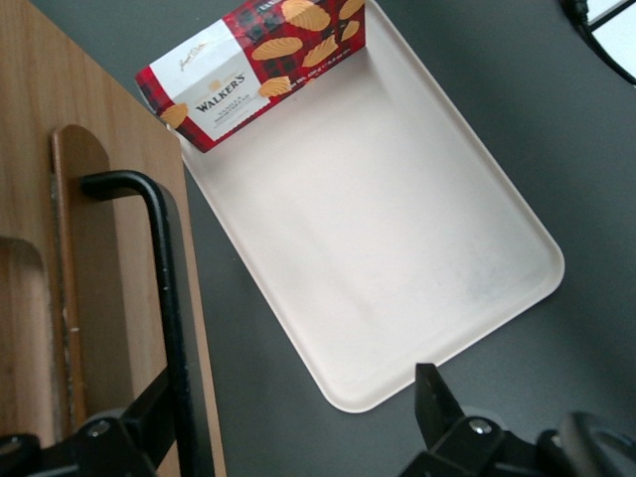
- nearer item, the spot at (162, 61) vs the spot at (382, 328): The spot at (162, 61)
- the spot at (595, 357) camera distance: 367 mm
- distance camera to the spot at (545, 328): 374 mm
- depth of the spot at (493, 297): 382 mm
- the spot at (382, 328) → the spot at (493, 297) length: 115 mm
- 3D dist the spot at (162, 61) to the spot at (197, 121): 59 mm
- the spot at (308, 228) → the spot at (595, 357) length: 309 mm
- depth to the spot at (308, 228): 407 mm
